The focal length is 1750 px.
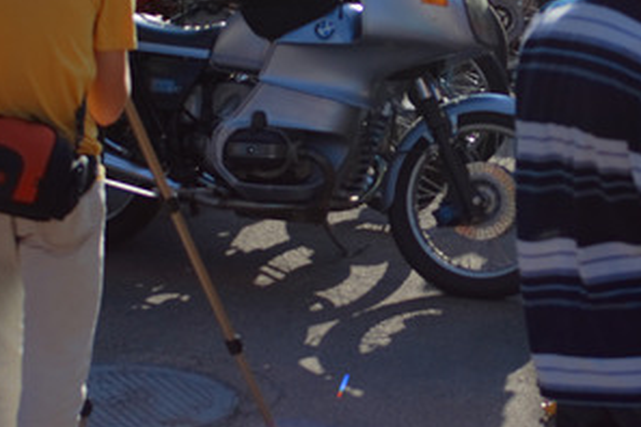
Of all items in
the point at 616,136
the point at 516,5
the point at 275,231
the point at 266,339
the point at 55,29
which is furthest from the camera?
the point at 516,5

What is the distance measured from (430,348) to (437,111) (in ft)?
2.93

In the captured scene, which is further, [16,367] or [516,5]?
[516,5]

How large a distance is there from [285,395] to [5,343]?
144 cm

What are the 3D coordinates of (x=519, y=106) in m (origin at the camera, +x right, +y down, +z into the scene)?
(0.39, -0.21, 3.46)

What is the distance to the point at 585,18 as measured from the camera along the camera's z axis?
3.28m

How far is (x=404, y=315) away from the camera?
6650 millimetres

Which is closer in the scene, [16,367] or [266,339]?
[16,367]

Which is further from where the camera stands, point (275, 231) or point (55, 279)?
point (275, 231)

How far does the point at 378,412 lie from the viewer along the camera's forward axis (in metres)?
5.77

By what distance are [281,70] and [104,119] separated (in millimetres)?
2257

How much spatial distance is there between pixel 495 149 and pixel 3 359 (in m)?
2.80

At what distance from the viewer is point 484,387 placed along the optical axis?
19.5 feet

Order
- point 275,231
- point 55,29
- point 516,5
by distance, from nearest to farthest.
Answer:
1. point 55,29
2. point 275,231
3. point 516,5

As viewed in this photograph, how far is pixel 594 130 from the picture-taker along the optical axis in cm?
328

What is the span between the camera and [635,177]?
3.27 m

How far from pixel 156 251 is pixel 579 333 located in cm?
412

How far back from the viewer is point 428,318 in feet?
21.7

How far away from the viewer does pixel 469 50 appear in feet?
21.8

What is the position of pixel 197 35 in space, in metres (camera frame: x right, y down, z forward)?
(-0.49, -0.70, 6.95)

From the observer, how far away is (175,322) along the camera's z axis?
21.7ft

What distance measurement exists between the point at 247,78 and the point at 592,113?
3695 mm

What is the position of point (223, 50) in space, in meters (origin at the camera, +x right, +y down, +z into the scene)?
(-0.38, -0.64, 6.84)
